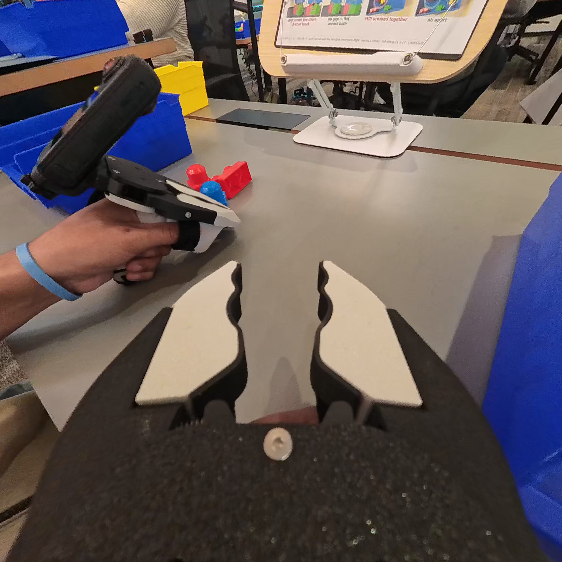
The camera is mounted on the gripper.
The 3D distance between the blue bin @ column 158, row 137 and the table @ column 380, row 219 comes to 17.0 inches.
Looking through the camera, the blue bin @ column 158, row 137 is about 17.5 inches away.
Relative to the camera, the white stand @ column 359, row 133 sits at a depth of 18.3 inches.
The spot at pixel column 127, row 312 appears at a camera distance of 10.0 inches.
